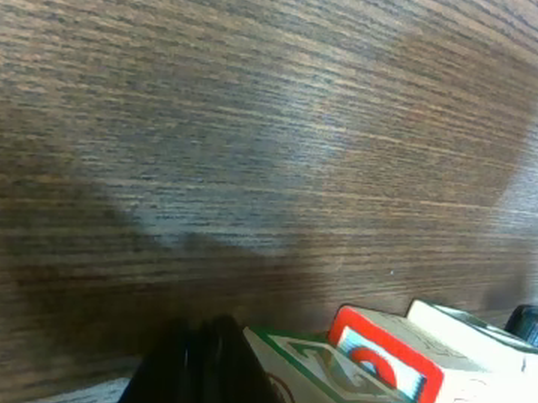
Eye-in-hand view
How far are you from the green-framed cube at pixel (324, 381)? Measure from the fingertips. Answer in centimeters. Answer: 2.5 centimeters
